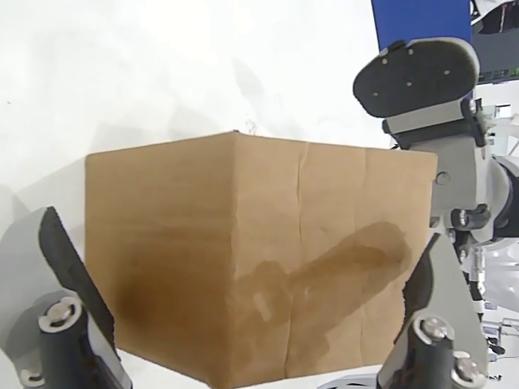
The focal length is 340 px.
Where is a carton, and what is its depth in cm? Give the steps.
Location: (246, 258)
Edges: (236, 388), (263, 137)
Apparent size = √((263 − 236)² + (388 − 137)²) = 252 px
Physical size ≈ 7.7 cm
Distance = focal length × physical size / apparent size = 340 × 7.7 / 252 = 10.4 cm
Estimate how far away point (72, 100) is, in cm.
14.2
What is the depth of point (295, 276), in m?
0.114
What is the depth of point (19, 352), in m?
0.075
